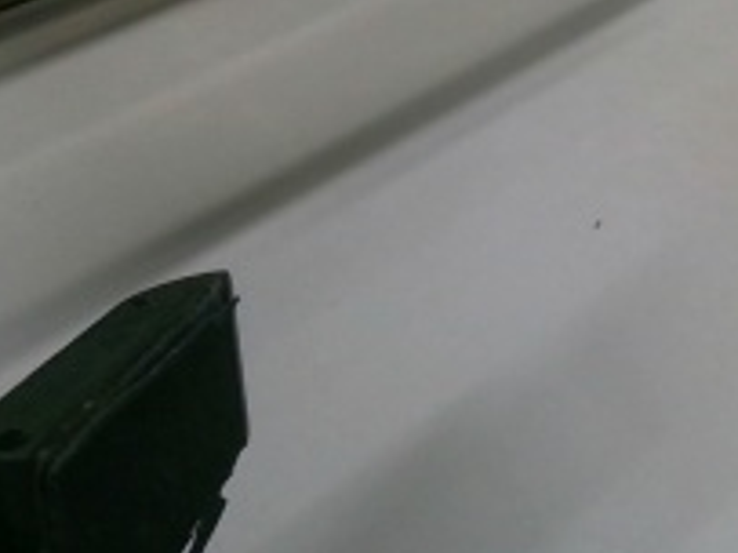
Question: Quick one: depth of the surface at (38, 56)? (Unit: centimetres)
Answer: 20.1

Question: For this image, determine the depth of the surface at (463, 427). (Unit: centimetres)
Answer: 14.7

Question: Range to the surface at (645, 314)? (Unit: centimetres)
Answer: 15.6

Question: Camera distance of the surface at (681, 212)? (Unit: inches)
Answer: 6.7

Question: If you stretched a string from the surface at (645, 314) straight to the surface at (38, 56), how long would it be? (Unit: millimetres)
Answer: 154

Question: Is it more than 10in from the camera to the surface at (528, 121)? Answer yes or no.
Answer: no

